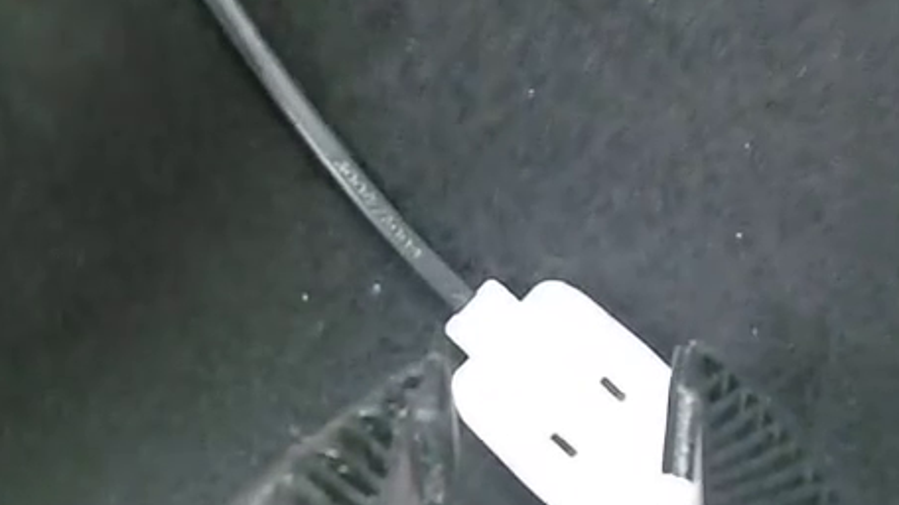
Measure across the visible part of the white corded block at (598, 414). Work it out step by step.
Real span ≈ 3.2 cm
Opposite edges: (529, 488), (656, 353)
Span in pixels = sqrt((656 - 529)^2 + (488 - 353)^2) = 185 px
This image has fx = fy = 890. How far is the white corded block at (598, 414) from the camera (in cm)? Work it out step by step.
Depth = focal length * real span / span in pixels = 890 * 3.2 / 185 = 15.4 cm
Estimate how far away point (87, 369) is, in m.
0.15
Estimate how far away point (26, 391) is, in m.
0.15
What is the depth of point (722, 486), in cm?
10.2
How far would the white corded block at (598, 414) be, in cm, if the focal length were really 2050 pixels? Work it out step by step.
Depth = focal length * real span / span in pixels = 2050 * 3.2 / 185 = 35.5 cm
